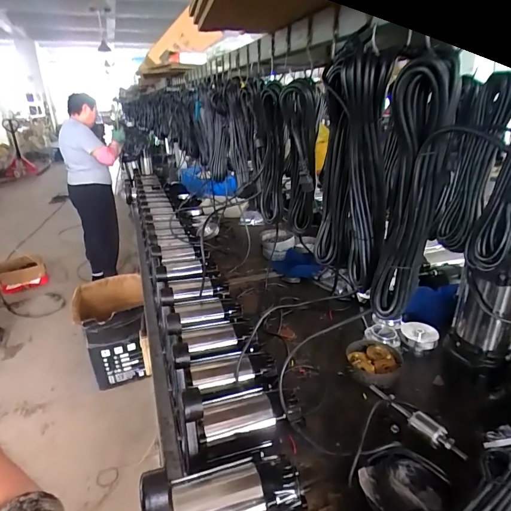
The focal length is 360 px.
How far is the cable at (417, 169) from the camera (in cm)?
48.0
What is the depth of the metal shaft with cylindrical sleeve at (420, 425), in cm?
74.3
